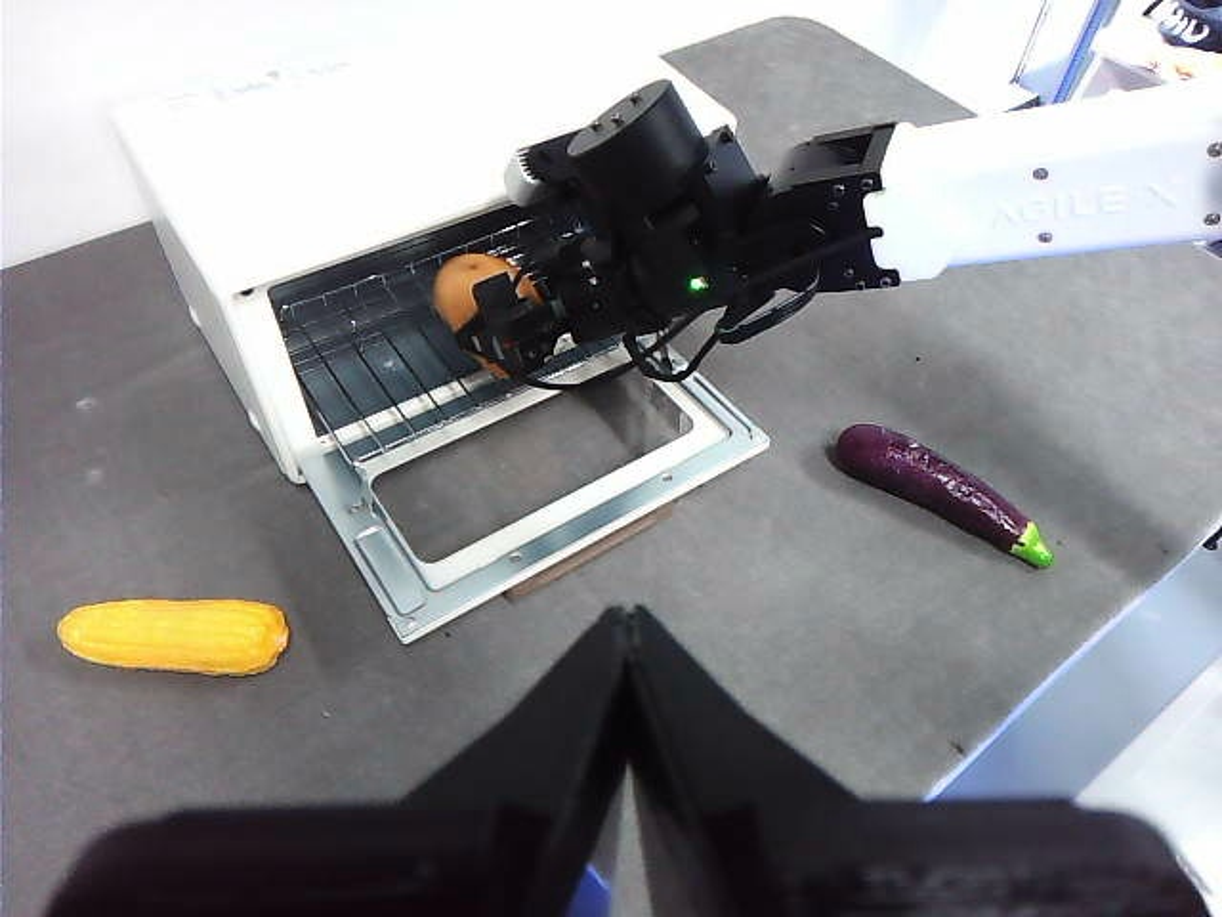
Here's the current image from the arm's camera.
**Question:** Looking at this picture, how long is the ridged yellow-orange vegetable at pixel [174, 637] in centimeters?
**Answer:** About 13.8 cm.

**Question:** Could you work out the distance between the cream-white oven at pixel [251, 134] and the orange-brown potato at pixel [468, 291] in centimeters?
**Answer:** About 16.2 cm.

**Question:** Width of the ridged yellow-orange vegetable at pixel [174, 637] please. [centimeters]
**Answer:** About 4.3 cm.

**Question:** How much distance separates the camera from the cream-white oven at pixel [251, 134] in centimeters?
**Answer:** About 54.5 cm.

